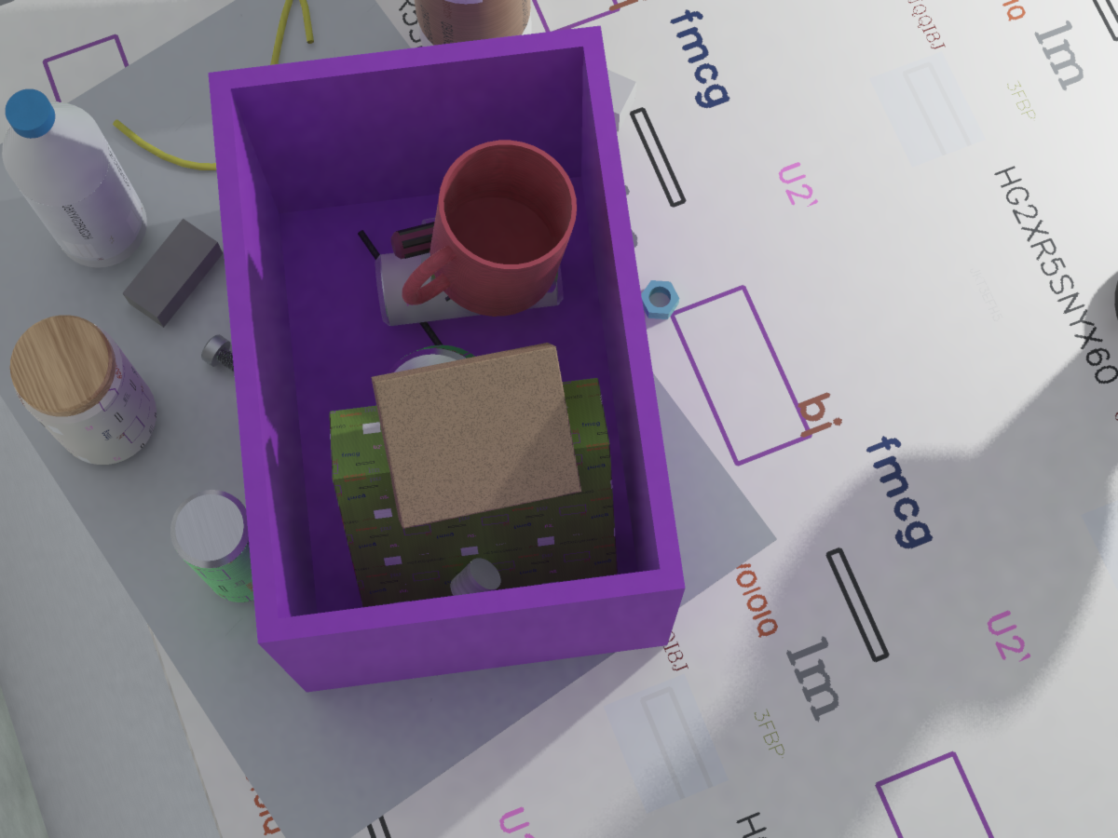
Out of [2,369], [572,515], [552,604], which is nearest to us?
[552,604]

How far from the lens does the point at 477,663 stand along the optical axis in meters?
1.330

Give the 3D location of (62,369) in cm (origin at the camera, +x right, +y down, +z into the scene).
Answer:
(-33.4, -3.4, 128.0)

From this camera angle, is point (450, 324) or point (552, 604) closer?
point (552, 604)

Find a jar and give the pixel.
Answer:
[83,389]

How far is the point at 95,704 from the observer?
2.046 meters

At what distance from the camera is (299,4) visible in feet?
4.938

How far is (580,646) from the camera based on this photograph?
1.318 m

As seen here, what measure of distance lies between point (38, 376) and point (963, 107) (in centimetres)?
72.6

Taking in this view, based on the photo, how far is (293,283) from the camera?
1438 millimetres

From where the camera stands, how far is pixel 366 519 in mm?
1247

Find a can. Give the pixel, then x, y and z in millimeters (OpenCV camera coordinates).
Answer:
(215,542), at (-226, 81, 1250)

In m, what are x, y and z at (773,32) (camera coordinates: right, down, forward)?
(0.169, -0.305, 1.497)

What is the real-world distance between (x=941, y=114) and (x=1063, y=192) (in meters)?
0.111

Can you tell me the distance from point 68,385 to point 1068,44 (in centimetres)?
80.7

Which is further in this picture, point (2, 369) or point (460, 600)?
point (2, 369)

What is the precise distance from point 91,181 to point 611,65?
41.9 centimetres

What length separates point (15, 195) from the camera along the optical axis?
1.462 meters

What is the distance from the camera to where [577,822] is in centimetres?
133.1
